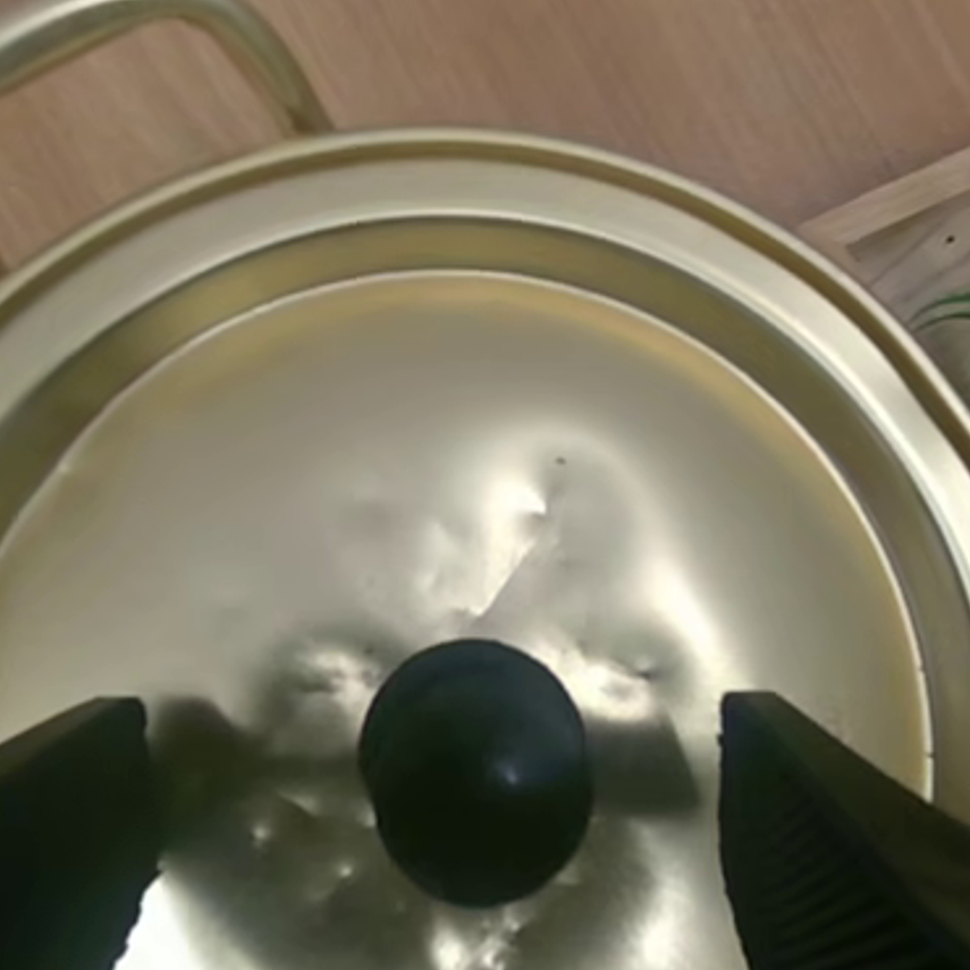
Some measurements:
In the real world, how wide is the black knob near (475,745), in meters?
~0.026m
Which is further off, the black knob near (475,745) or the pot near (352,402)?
the pot
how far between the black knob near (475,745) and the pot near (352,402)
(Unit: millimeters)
~50mm
